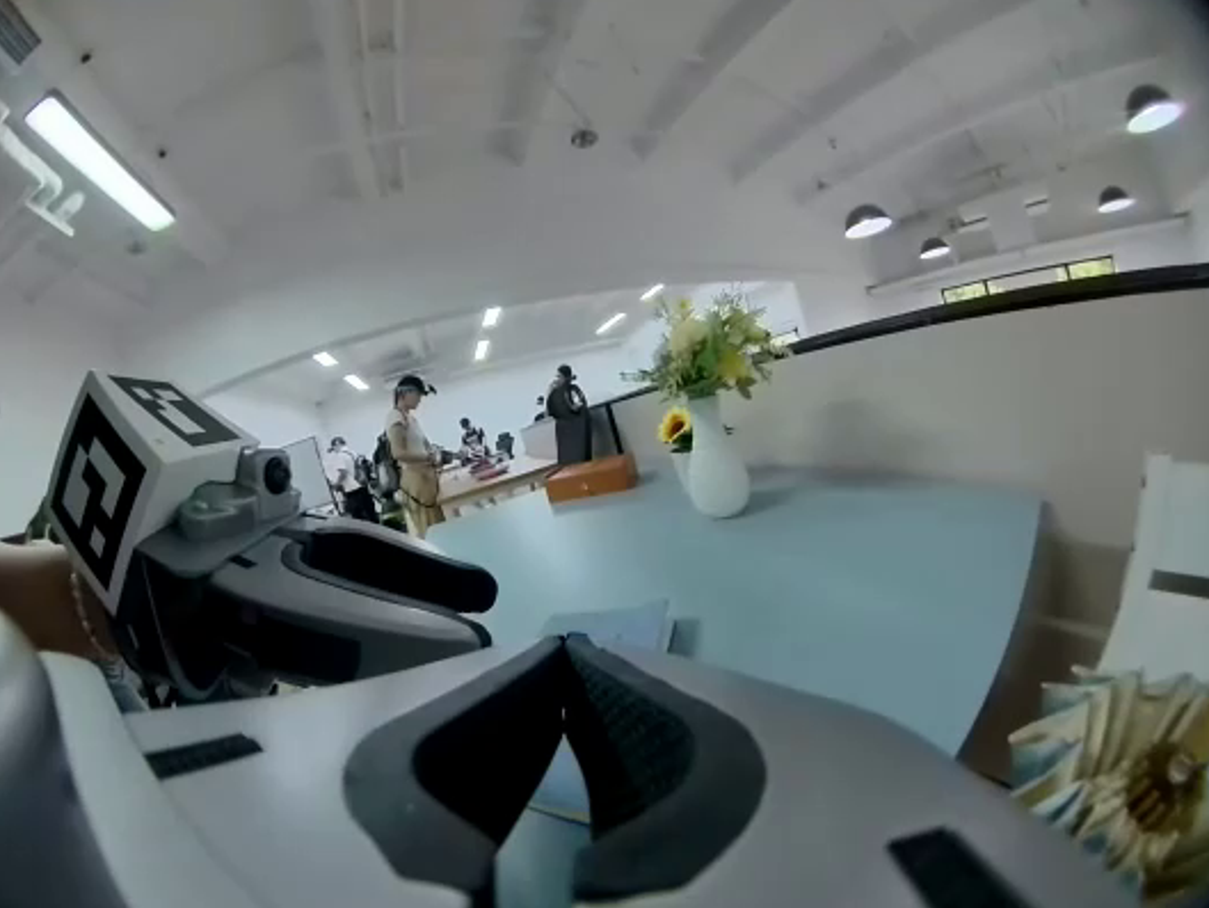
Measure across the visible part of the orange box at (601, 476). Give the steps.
True size: about 24.7 cm
Edge pixels: (548, 487), (635, 470)
Size in pixels = sqrt((635 - 548)^2 + (487 - 470)^2) = 89 px
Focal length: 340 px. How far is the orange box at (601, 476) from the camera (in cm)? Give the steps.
Distance = focal length * true size / size in pixels = 340 * 24.7 / 89 = 94.4 cm
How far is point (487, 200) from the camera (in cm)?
264.6
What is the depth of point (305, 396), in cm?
439.6
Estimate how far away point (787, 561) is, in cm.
36.2
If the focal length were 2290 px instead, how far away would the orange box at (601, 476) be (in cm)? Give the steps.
Distance = focal length * true size / size in pixels = 2290 * 24.7 / 89 = 635.5 cm
